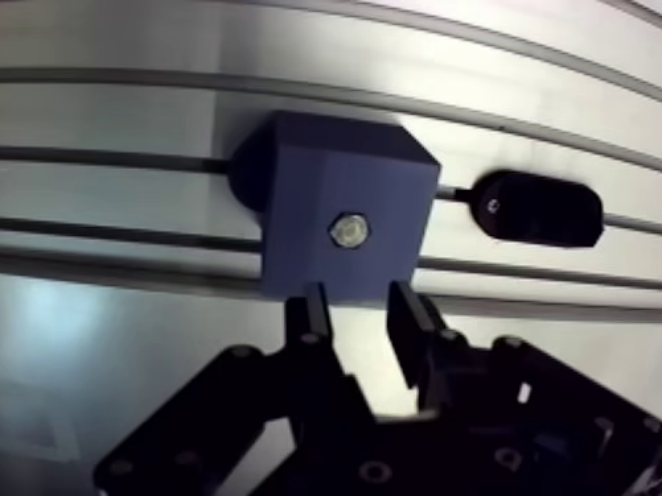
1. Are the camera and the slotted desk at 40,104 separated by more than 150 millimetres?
yes
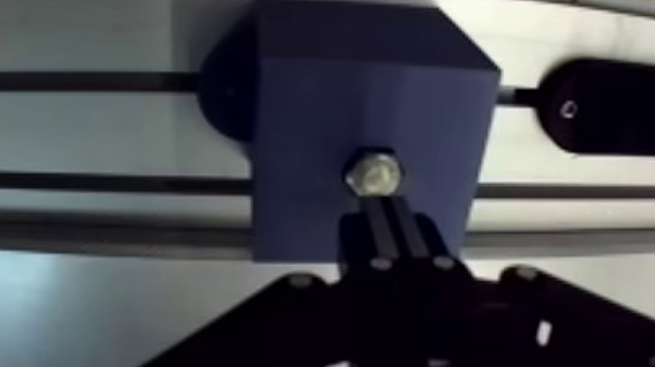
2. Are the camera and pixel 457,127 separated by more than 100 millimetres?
yes
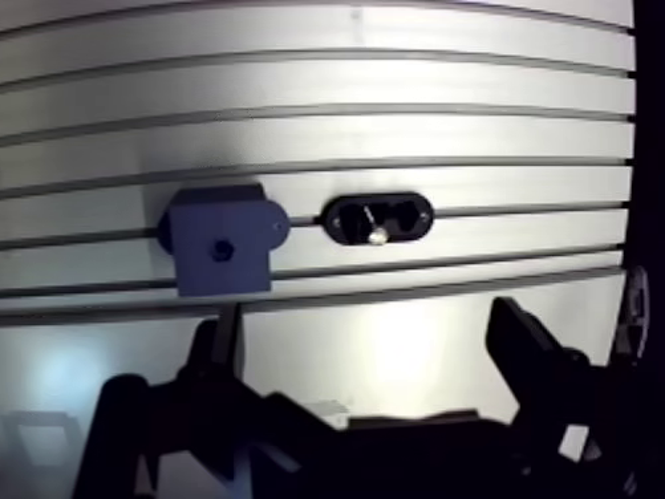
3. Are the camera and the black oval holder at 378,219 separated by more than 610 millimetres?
no
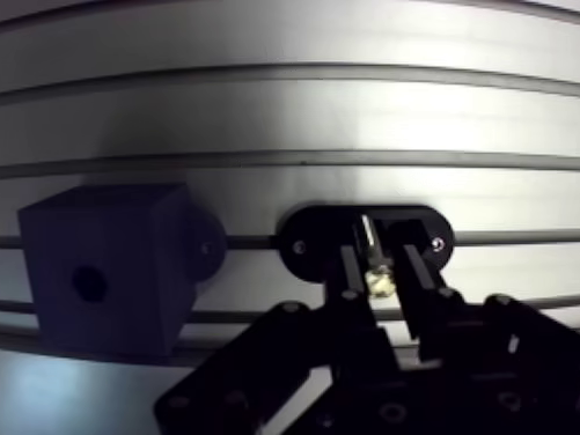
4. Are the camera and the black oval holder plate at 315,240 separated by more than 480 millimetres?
no
